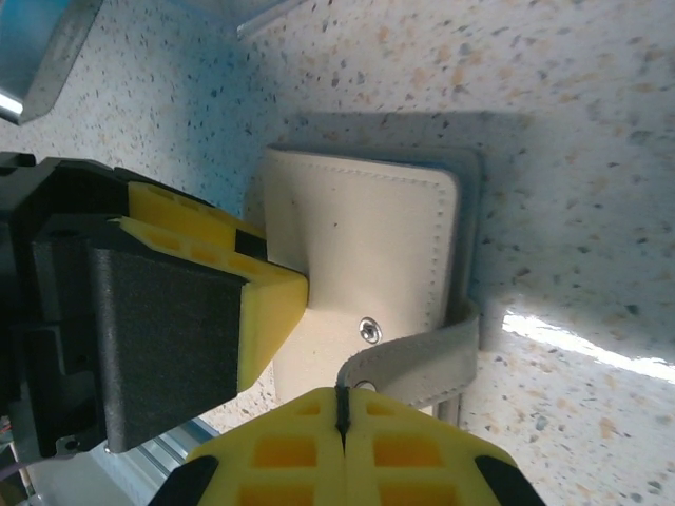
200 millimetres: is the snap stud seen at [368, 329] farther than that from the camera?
no
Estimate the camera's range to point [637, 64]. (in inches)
3.4 inches
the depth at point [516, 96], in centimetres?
10.1 centimetres
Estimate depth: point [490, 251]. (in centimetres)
11.5 centimetres
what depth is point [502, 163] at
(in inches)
4.2 inches
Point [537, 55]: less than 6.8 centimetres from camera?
no
